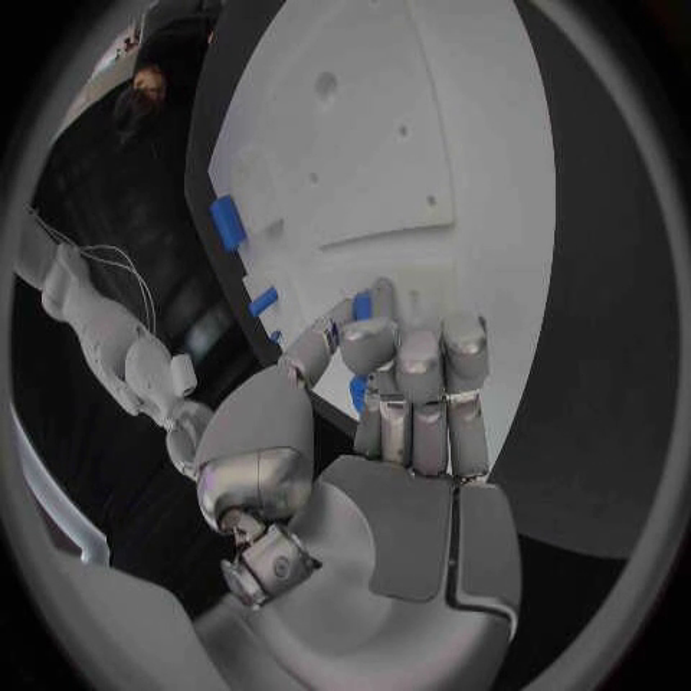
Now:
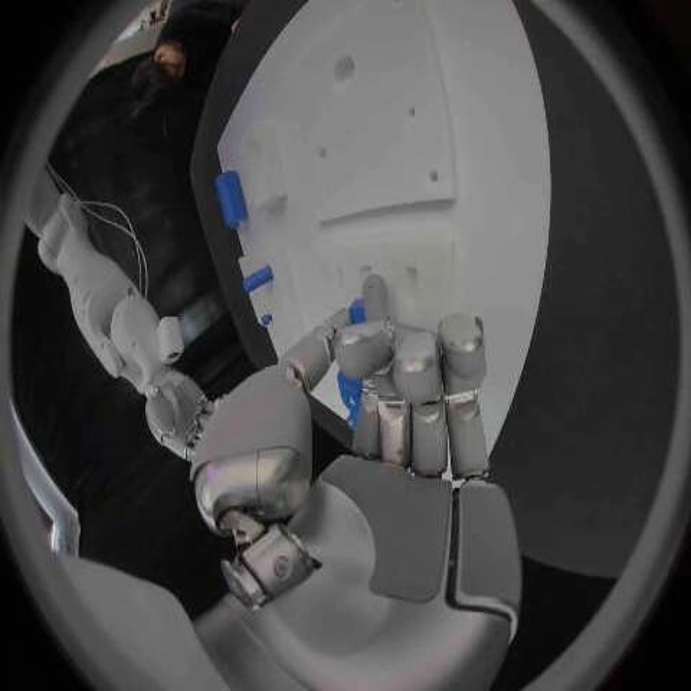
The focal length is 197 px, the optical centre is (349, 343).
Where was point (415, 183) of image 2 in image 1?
[412, 207]
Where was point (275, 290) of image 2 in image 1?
[282, 309]
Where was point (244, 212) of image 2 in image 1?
[242, 234]
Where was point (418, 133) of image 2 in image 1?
[411, 153]
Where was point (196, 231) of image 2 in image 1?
[197, 251]
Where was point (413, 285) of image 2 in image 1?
[417, 306]
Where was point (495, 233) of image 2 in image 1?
[497, 252]
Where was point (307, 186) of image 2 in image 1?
[302, 210]
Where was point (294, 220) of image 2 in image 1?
[293, 243]
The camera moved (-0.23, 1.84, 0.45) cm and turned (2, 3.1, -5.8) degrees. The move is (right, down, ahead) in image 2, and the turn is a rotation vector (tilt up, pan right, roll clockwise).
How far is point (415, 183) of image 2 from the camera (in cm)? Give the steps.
In image 1: (412, 207)
Lens distortion: too large to triangulate
Estimated depth ≈ 8.8 cm
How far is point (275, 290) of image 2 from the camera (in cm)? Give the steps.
In image 1: (282, 309)
Lens distortion: too large to triangulate
Estimated depth ≈ 24.3 cm
